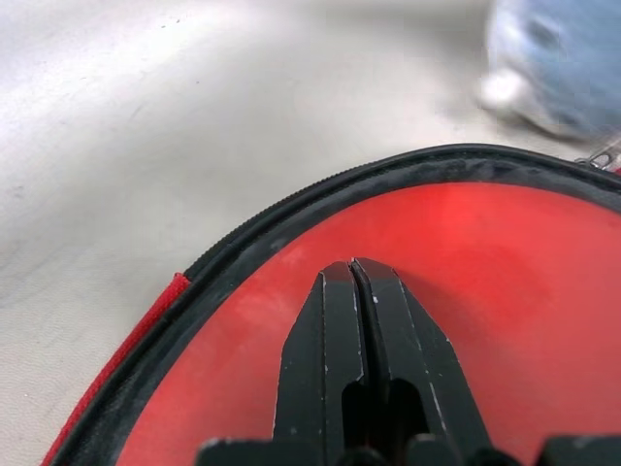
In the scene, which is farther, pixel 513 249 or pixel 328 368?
pixel 513 249

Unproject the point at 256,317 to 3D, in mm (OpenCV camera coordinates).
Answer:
(-13, 22, 101)

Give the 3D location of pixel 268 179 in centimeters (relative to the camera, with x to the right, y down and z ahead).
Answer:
(-1.5, -2.2, 15.2)

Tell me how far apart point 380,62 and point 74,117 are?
0.150 metres

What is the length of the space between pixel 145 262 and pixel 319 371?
0.091m

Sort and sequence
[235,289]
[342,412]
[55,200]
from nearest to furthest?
[342,412], [235,289], [55,200]

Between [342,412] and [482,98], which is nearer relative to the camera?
[342,412]

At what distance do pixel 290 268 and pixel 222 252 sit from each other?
0.020m

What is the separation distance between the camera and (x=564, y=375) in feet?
0.307

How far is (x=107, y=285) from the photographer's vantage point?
127mm

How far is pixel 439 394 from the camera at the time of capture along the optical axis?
0.059 meters

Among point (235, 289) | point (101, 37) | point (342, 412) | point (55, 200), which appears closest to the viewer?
point (342, 412)

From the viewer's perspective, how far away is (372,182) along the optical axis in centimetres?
12.1

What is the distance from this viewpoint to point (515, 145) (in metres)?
0.155

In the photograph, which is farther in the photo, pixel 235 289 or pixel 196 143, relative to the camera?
pixel 196 143

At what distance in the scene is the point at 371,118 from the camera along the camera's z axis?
0.170 metres

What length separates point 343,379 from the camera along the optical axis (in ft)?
0.199

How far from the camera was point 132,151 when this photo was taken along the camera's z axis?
0.533ft

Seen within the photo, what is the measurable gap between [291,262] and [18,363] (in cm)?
8.8

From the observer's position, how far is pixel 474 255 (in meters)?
0.111

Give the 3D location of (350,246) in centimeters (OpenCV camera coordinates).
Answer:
(1.3, 0.4, 11.2)

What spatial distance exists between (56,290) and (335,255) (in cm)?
9.4

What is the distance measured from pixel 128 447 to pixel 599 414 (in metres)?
0.108
